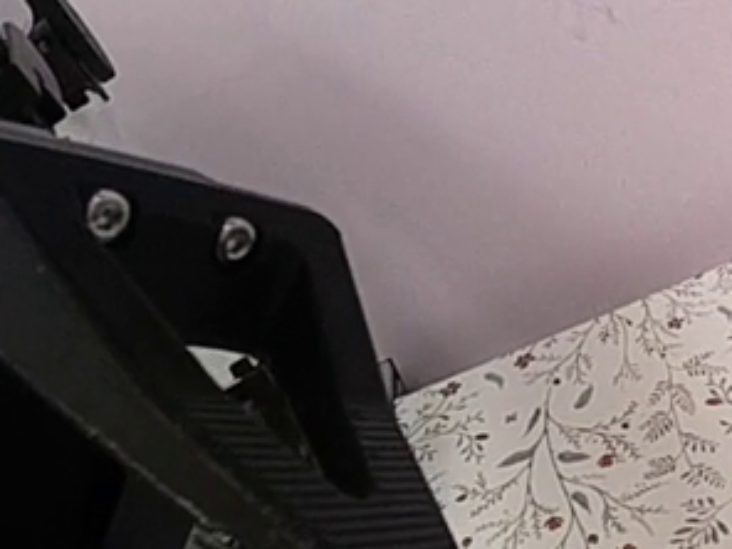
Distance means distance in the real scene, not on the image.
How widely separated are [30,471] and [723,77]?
64.8cm

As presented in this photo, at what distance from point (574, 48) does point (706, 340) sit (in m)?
0.242

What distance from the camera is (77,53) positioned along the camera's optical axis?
1.531ft

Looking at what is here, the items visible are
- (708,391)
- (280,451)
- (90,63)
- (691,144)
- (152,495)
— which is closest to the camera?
(280,451)

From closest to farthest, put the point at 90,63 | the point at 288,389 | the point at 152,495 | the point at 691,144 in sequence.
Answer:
the point at 288,389, the point at 152,495, the point at 90,63, the point at 691,144

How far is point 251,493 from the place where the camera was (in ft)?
0.252

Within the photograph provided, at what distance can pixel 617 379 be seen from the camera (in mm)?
575

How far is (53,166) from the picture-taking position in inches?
3.84

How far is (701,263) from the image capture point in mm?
703

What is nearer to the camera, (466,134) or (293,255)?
(293,255)

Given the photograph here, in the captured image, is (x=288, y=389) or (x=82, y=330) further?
(x=288, y=389)

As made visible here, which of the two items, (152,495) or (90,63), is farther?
(90,63)

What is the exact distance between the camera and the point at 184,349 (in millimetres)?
88

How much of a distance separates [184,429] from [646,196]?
0.660 meters

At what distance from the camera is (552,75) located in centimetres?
64.9

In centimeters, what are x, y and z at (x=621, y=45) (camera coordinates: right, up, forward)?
(20.5, 18.2, 63.6)

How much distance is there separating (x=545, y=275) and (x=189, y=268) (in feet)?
2.058

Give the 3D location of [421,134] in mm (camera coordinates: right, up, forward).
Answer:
(46, 112, 672)

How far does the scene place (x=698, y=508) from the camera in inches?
17.23

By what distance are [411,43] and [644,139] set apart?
0.664 feet

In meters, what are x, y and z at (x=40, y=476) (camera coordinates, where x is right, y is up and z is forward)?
(-0.055, -0.034, 0.132)

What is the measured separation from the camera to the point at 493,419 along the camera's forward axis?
0.606 m

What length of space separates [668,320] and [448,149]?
21.7 centimetres
